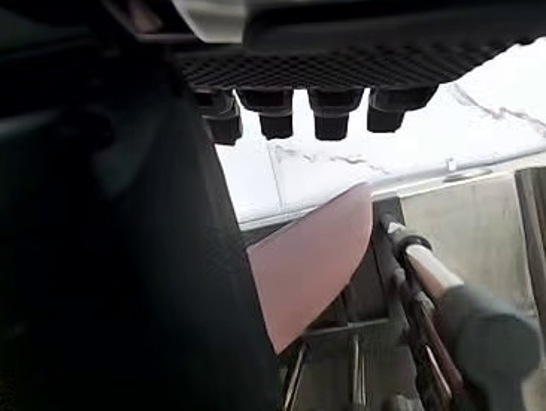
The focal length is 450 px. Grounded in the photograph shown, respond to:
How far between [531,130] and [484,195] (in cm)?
15.9

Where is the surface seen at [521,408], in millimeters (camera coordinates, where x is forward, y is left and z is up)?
(73, -42, -34)

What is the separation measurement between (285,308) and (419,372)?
53 millimetres

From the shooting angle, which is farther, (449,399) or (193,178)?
(449,399)

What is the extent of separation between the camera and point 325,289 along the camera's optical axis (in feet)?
0.533

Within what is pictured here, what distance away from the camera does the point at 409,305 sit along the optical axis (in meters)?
0.124

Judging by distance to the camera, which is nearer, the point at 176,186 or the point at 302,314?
the point at 176,186

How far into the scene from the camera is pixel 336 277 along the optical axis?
16.6cm

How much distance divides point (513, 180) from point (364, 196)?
0.108 m

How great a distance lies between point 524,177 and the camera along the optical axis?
237 mm

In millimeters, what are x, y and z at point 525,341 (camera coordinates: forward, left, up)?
(79, -46, -25)

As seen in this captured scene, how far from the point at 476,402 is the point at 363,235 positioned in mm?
106

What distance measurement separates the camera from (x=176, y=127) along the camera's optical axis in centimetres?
5.9

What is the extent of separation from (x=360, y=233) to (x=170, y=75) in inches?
5.17

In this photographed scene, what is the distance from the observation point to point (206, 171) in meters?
0.064

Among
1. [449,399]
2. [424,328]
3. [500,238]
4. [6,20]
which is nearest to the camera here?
[6,20]

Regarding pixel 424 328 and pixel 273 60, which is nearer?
pixel 273 60

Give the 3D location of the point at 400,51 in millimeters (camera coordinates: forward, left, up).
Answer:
(67, -19, 23)

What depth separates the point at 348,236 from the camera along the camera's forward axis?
0.570 feet

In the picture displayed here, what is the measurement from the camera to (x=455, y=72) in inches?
2.94

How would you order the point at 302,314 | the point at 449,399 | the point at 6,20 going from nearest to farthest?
the point at 6,20
the point at 449,399
the point at 302,314

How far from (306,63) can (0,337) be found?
0.055 metres

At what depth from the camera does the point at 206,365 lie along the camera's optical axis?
0.061 m
